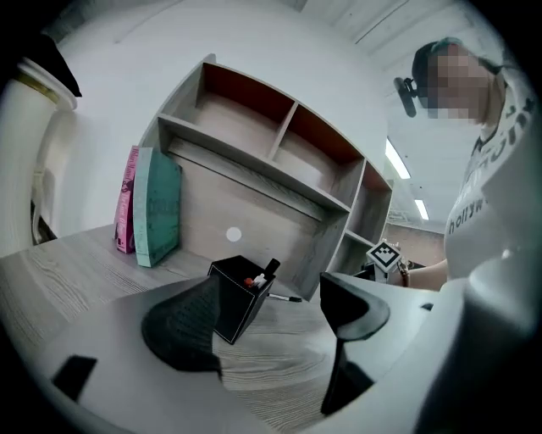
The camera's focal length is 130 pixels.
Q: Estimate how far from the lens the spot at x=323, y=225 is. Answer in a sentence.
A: I'd say 471 mm.
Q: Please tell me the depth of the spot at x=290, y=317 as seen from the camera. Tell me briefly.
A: About 274 mm from the camera.
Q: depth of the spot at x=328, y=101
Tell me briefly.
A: Looks like 453 mm.
